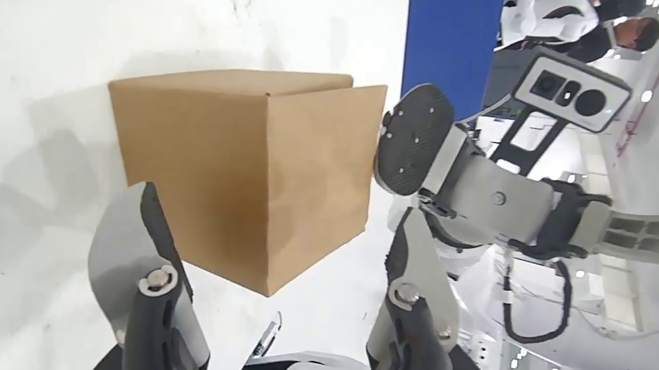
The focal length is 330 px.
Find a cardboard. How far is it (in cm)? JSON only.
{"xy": [260, 165], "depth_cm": 11.3}
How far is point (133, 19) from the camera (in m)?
0.141
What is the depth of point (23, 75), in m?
0.111
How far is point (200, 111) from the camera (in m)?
0.117
